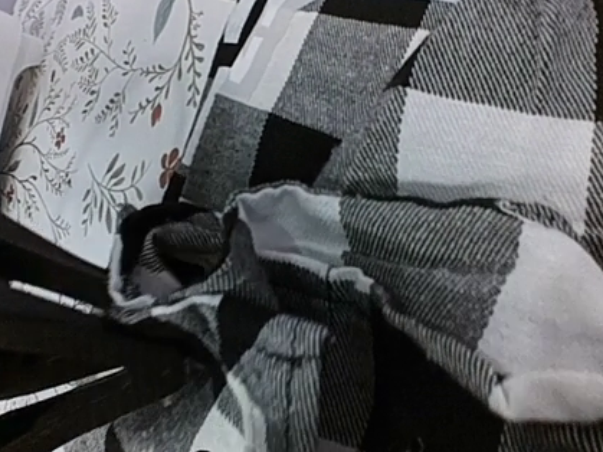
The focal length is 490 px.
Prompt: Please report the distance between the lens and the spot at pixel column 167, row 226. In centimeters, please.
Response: About 13.5 cm

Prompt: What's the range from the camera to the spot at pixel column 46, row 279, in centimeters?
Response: About 12.6 cm

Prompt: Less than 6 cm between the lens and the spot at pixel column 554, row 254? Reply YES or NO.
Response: NO

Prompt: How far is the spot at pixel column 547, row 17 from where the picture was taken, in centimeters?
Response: About 8.3 cm

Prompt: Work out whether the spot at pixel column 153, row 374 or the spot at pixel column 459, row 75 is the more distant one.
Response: The spot at pixel column 153, row 374

